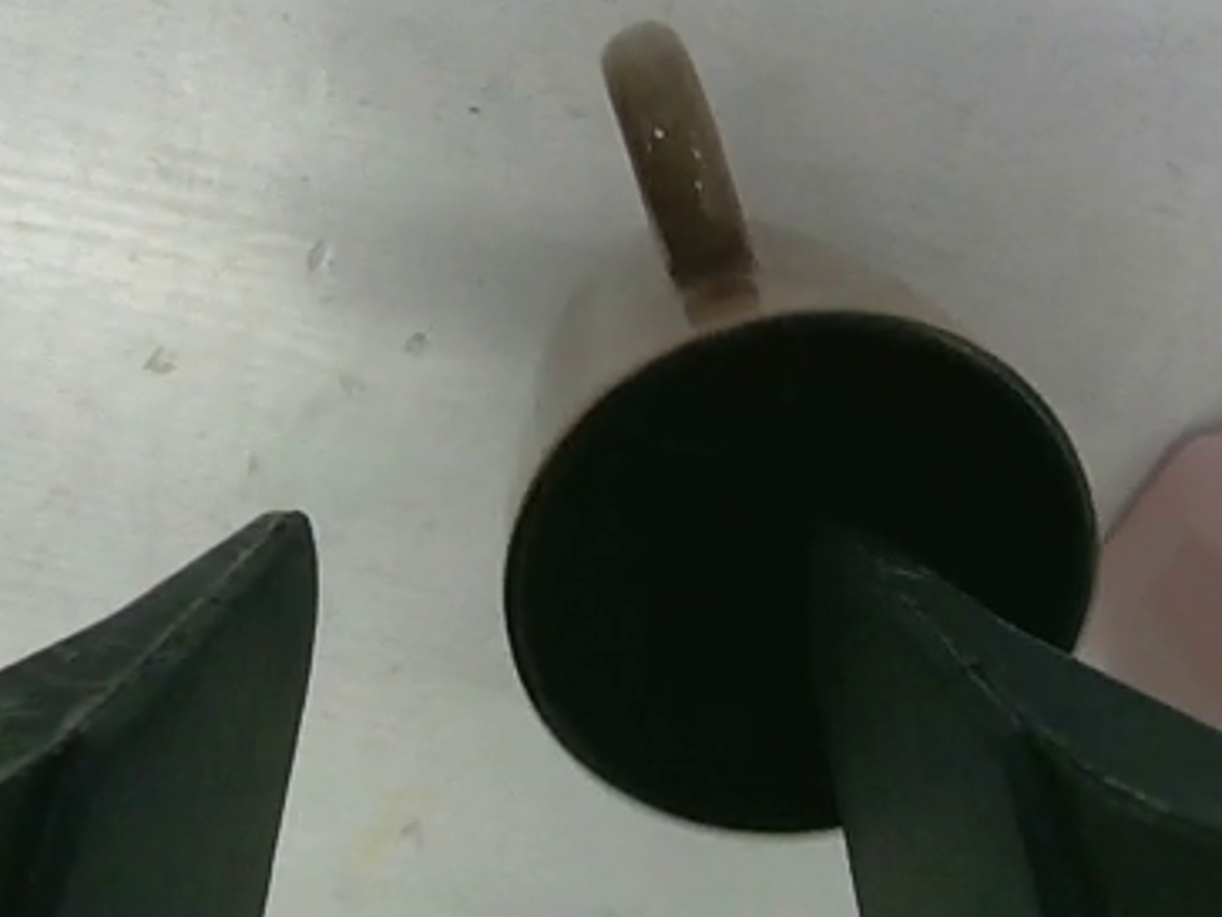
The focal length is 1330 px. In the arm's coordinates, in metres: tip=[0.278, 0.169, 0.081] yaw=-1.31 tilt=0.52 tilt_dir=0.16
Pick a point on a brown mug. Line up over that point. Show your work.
Brown mug: at (746, 391)
Spot straight below the gripper: (561, 544)
Gap right in the image ≈ 0.020 m
Gap up in the image ≈ 0.018 m
Image right, in the arm's axes = (cos(yaw), sin(yaw)) = (cos(-1.31), sin(-1.31)) = (0.258, -0.966)
Image up, in the arm's axes = (-sin(yaw), cos(yaw)) = (0.966, 0.258)
Move = gap right × image right + gap up × image up = 0.020 × (0.258, -0.966) + 0.018 × (0.966, 0.258) = (0.023, -0.015) m
New position = tip + move = (0.278, 0.169) + (0.023, -0.015) = (0.301, 0.154) m
Length of the move = √(0.023² + (-0.015)²) = 0.027 m
Lined up to begin with (within 0.02 m)? 0.027 ≥ 0.02, so no
